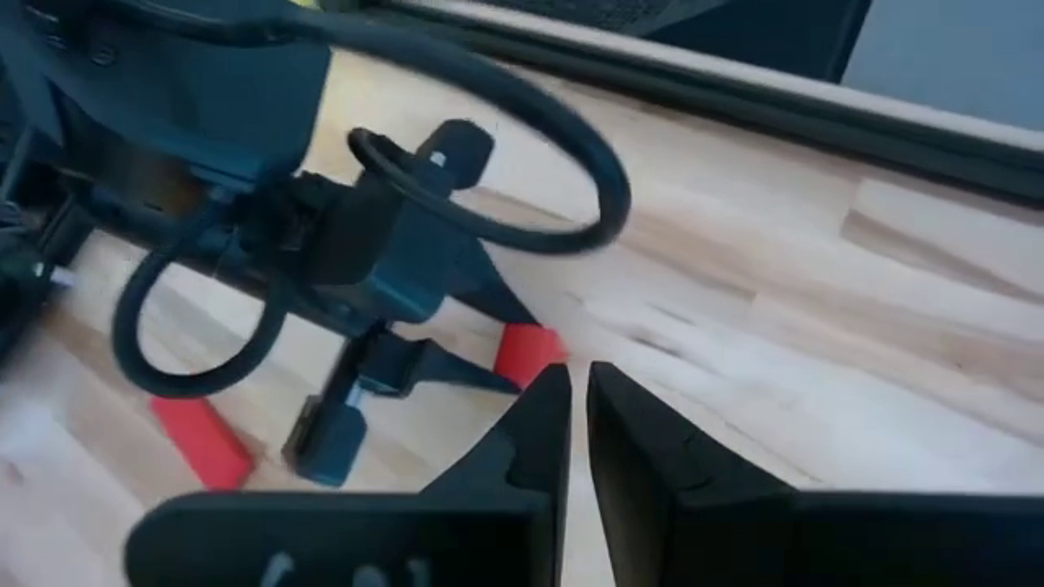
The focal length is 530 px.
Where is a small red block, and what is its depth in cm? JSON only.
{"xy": [216, 454], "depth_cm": 35.2}
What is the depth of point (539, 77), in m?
0.392
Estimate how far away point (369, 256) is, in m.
0.191
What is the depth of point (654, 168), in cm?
34.1
